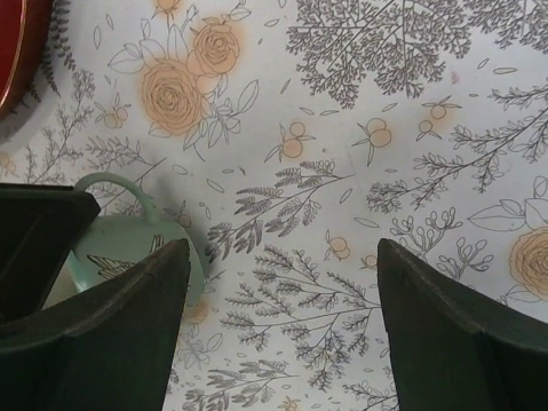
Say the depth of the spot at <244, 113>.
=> Close to 247 millimetres.
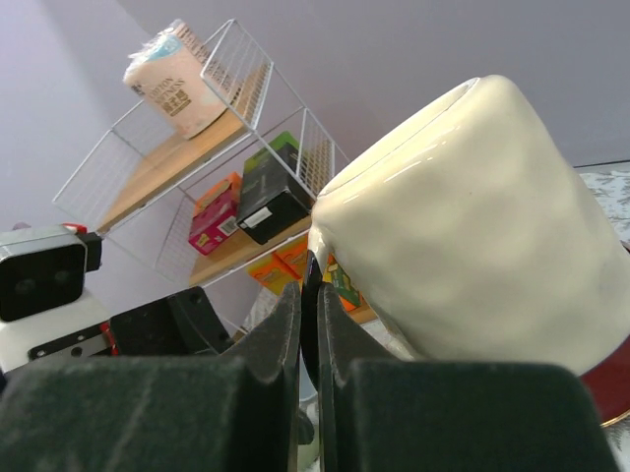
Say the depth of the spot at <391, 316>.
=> Close to 131 millimetres.
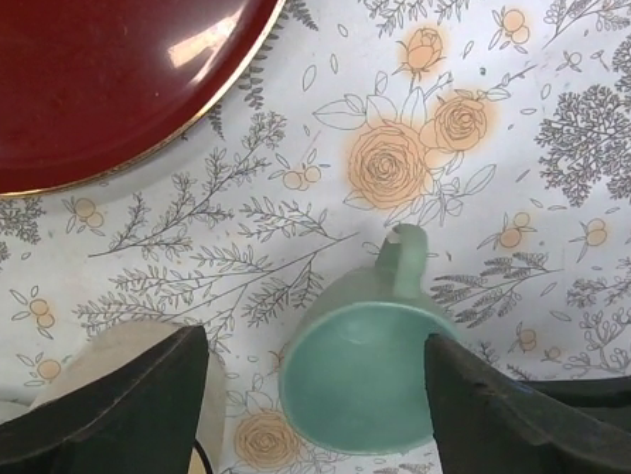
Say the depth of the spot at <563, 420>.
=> Close to 84 millimetres.
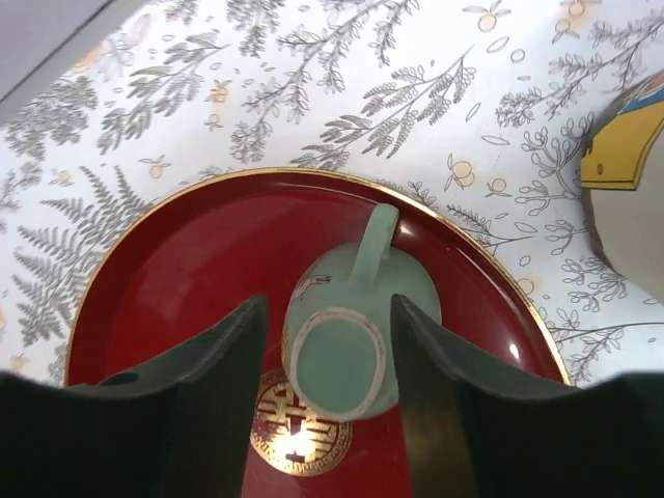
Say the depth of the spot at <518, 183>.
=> Close to 208 millimetres.
